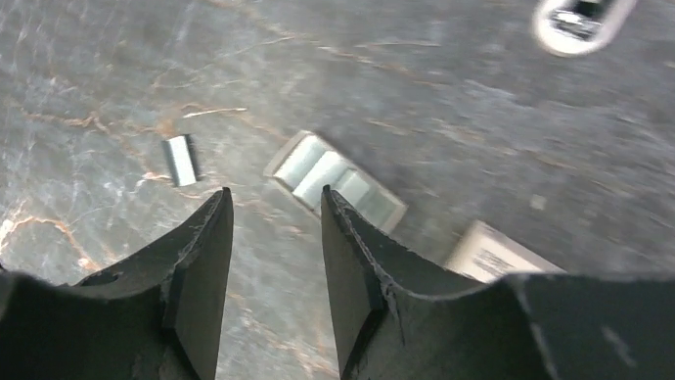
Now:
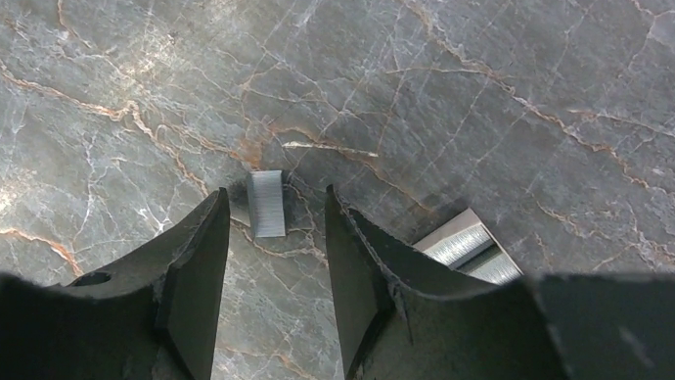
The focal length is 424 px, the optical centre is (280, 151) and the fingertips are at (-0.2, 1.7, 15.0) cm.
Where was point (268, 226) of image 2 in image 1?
[185, 176]
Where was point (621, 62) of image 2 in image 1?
[380, 6]
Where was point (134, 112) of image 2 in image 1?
[95, 117]
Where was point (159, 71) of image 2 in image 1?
[106, 88]
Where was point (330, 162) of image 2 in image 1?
[215, 121]
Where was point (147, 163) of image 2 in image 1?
[106, 150]
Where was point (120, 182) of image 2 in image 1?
[92, 167]
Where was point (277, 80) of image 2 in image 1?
[173, 76]
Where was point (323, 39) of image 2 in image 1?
[195, 43]
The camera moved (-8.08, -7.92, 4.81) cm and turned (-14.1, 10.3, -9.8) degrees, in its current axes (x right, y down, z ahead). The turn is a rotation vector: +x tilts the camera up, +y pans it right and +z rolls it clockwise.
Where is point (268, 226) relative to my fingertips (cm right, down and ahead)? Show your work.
Match in image 1: (185, 176)
Lens distortion: small
Corrected for the turn = (185, 176) rotated by (14.1, -10.3, 9.8) degrees = (104, 44)
Parallax in y = 44 - 226 = -182 px
Pixels from centre = 44 - 151 = -107 px
Depth = (focal length * move down - pixels from centre * move ahead) / parallax = (424 * (-7.92) - (-107) * 4.81) / (-182) = (-3358.08 - (-514.67)) / (-182) = -2843.41 / (-182) = 15.6 cm
Right of the camera = (x - centre x) * depth / focal length = (268 - 280) * 15.6 / 424 = -0.4 cm
Down from the camera = (y - centre y) * depth / focal length = (226 - 151) * 15.6 / 424 = 2.8 cm
From the fingertips = (right, down, depth) - fingertips = (-0.4, 2.8, 15.6) - (-0.2, 1.7, 15.0) = (-0.2, 1.1, 0.6) cm
Between the fingers? maybe
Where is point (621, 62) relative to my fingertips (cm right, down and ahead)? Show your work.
Match in image 1: (380, 6)
Lens distortion: small
Corrected for the turn = (380, 6) rotated by (14.1, -10.3, 9.8) degrees = (343, -101)
Parallax in x = 343 - 621 = -278 px
Pixels from centre = 343 - 280 = 63 px
Depth = (focal length * move right - pixels from centre * move ahead) / parallax = (424 * (-8.08) - 63 * 4.81) / (-278) = (-3425.92 - 303.03) / (-278) = -3728.95 / (-278) = 13.4 cm
Right of the camera = (x - centre x) * depth / focal length = (621 - 280) * 13.4 / 424 = 10.8 cm
Down from the camera = (y - centre y) * depth / focal length = (62 - 151) * 13.4 / 424 = -2.8 cm
From the fingertips = (right, down, depth) - fingertips = (10.8, -2.8, 13.4) - (-0.2, 1.7, 15.0) = (11.0, -4.5, -1.6) cm
Between the fingers? no
